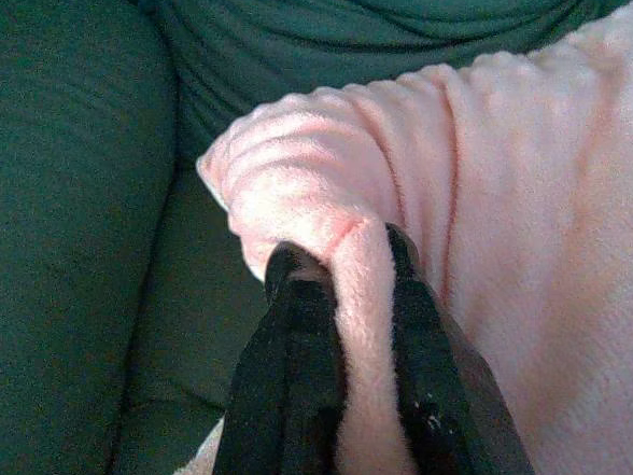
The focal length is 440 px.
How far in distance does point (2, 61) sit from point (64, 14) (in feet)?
0.286

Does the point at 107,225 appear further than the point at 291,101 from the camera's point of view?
Yes

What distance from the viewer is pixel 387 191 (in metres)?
0.119

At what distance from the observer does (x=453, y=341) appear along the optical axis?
64 mm

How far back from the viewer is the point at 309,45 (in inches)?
15.97

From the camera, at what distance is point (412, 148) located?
12.4 cm

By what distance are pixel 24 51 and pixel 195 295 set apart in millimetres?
227

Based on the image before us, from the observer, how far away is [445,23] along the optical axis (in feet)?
1.367

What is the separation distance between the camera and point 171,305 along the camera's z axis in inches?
14.16

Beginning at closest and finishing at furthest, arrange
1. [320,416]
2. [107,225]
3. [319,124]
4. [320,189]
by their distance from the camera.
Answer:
[320,416] < [320,189] < [319,124] < [107,225]

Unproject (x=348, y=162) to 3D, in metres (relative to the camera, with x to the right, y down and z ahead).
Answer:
(0.008, -0.020, 0.115)

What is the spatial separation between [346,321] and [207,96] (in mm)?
422

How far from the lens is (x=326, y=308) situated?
0.067m

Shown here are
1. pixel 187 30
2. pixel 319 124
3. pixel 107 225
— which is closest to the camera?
pixel 319 124

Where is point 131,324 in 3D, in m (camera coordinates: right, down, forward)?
(-0.134, 0.063, 0.317)

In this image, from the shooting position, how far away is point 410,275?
72 millimetres

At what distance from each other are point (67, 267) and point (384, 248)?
24.9cm

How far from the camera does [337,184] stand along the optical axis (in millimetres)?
98

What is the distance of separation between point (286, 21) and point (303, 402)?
407mm

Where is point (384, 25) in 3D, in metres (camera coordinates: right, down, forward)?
(0.065, -0.201, 0.409)

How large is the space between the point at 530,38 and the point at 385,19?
0.160 m

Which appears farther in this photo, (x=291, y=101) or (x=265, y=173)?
(x=291, y=101)

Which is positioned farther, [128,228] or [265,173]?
[128,228]
